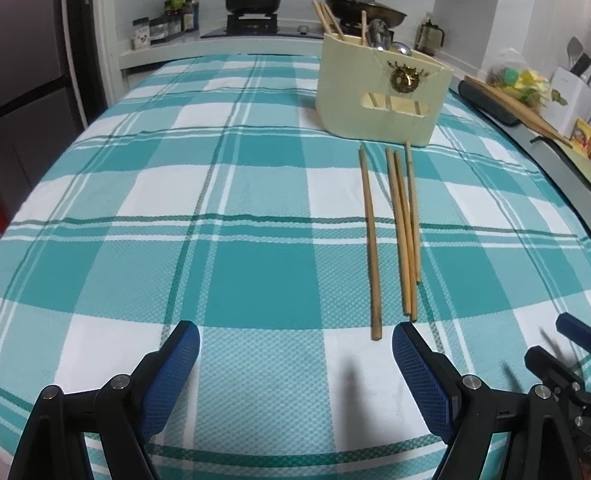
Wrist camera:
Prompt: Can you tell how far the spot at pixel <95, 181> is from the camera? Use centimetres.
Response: The distance from the camera to the spot at pixel <95, 181> is 24.5cm.

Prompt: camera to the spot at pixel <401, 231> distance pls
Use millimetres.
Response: In camera coordinates, the spot at pixel <401, 231> has a depth of 221mm.

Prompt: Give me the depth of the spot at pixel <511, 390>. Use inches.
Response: The z-distance from the camera to the spot at pixel <511, 390> is 5.0in.

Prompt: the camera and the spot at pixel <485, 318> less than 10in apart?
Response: yes

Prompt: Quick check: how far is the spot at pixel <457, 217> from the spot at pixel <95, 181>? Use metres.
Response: Between the spot at pixel <457, 217> and the spot at pixel <95, 181>, the distance is 0.393m.

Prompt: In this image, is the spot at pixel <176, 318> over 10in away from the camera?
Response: no

